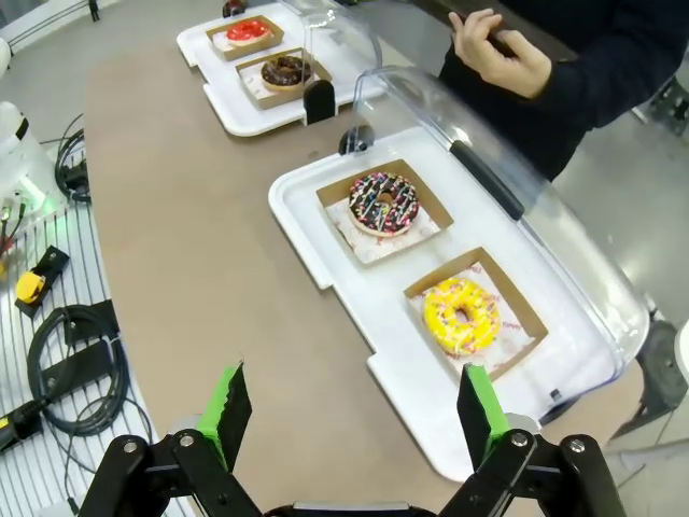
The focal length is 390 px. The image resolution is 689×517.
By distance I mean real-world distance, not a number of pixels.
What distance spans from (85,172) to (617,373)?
0.970 metres

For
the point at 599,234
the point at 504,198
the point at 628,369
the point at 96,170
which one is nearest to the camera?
the point at 504,198

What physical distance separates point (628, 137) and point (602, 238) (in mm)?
1112

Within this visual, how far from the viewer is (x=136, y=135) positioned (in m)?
0.603

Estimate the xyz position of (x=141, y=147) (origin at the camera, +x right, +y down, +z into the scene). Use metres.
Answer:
(-0.351, -0.207, 0.590)

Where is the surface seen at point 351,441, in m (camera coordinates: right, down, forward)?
(0.008, 0.188, 0.393)

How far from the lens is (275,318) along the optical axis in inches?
18.03

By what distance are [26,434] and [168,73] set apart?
0.752 metres

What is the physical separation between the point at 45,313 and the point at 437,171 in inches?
29.38

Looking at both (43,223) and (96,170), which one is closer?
(96,170)

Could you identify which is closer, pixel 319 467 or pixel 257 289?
pixel 319 467

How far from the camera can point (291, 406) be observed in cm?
40.9

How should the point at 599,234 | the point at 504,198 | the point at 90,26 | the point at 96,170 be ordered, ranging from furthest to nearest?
the point at 90,26
the point at 599,234
the point at 96,170
the point at 504,198

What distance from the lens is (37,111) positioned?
6.420ft

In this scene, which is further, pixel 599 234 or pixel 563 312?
pixel 599 234

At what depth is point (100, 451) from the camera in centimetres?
48.2

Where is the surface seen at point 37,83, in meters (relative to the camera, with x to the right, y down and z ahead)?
(-2.449, -1.460, 2.144)

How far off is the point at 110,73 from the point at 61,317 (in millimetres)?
558

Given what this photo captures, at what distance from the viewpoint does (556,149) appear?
63.5 centimetres

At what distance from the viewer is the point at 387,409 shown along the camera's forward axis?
41.1 centimetres

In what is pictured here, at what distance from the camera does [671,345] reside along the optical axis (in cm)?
97.4

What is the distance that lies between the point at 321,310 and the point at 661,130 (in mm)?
3291

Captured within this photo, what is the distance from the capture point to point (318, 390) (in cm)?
41.9
